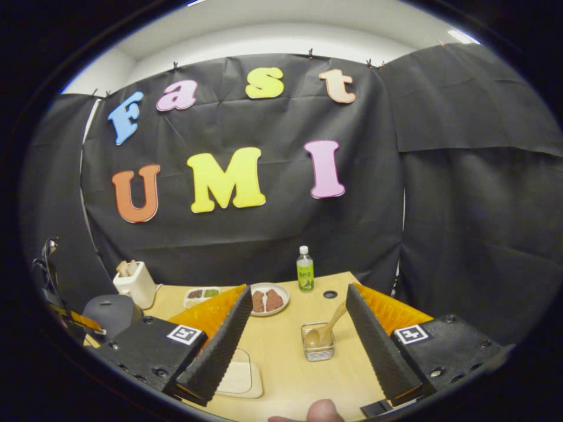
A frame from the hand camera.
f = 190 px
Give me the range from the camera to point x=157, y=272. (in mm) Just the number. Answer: 802
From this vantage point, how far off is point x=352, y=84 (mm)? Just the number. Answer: 887
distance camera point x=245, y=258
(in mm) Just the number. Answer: 871
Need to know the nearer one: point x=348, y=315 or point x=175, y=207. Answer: point x=348, y=315
